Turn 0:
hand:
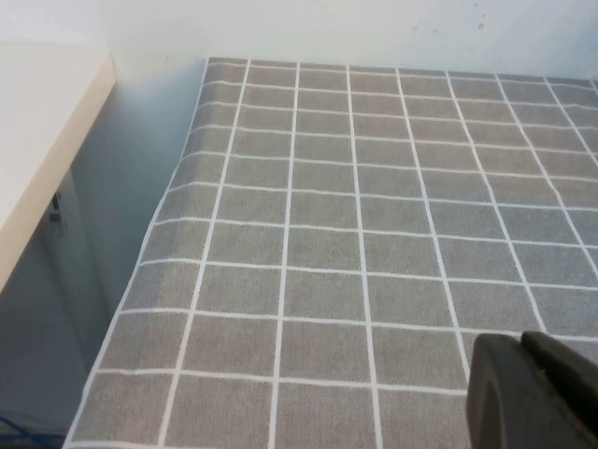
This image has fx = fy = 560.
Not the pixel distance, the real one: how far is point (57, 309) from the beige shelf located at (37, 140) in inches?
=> about 14.7 inches
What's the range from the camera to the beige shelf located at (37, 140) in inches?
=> about 17.6 inches
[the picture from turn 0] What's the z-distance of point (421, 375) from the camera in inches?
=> about 11.5 inches
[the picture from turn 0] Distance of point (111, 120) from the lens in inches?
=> about 24.8 inches
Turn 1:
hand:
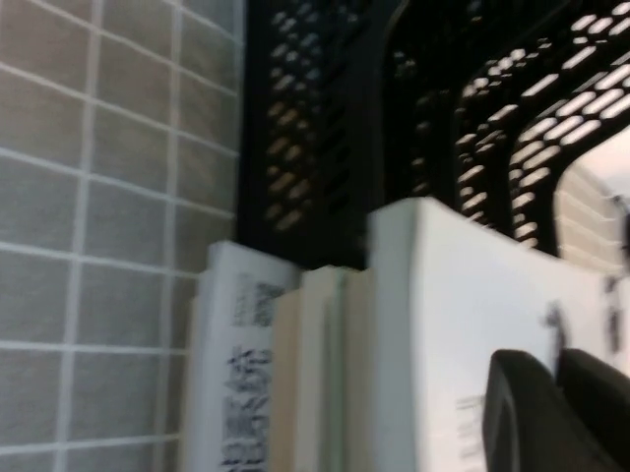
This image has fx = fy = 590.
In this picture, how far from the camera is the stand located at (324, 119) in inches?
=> about 12.8 inches
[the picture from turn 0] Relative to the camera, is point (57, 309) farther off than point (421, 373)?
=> yes
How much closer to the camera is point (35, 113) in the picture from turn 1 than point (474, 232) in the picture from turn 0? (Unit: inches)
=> 4.0 inches
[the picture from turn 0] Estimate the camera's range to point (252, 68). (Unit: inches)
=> about 22.3 inches
